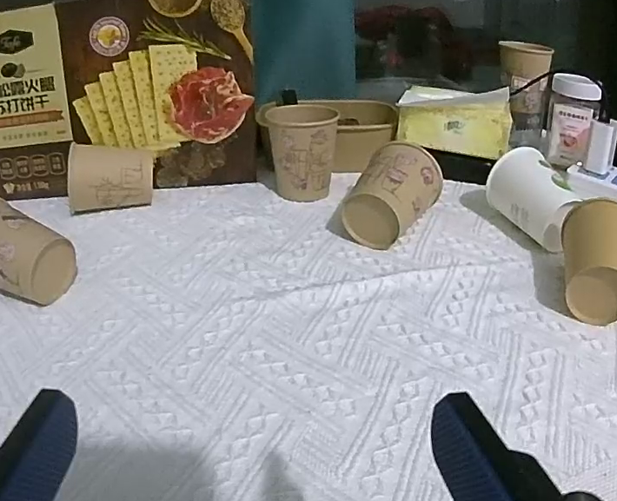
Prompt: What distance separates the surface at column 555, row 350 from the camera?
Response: 12.9 inches

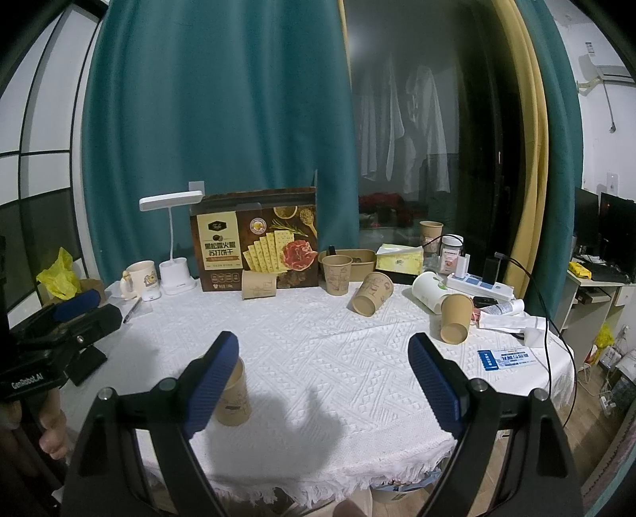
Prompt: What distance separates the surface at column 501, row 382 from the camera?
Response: 10.8 inches

